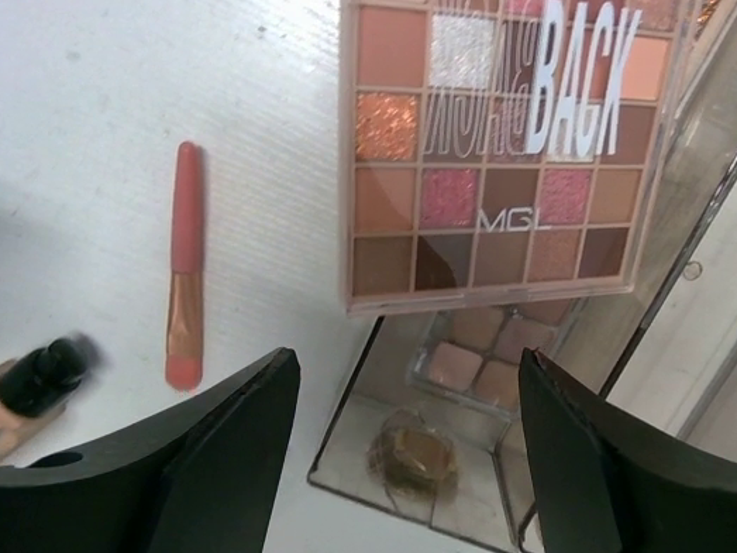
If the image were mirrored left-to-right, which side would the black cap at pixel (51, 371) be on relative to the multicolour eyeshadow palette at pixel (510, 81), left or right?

right

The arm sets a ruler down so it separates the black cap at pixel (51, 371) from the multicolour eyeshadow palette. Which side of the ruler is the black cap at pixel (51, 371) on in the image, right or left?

left

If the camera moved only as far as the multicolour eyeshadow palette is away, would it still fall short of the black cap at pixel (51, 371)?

yes

